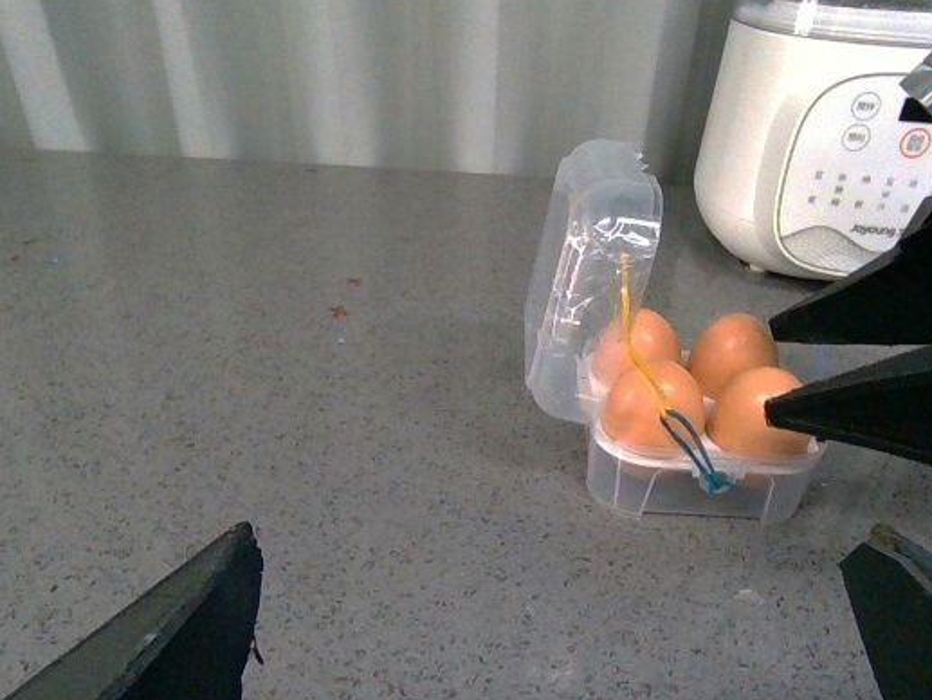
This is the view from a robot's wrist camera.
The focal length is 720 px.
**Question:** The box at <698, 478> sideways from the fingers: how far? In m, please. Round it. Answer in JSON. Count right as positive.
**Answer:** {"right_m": 0.08}

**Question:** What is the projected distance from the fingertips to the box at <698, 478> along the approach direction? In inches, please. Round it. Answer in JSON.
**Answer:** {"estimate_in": 6}

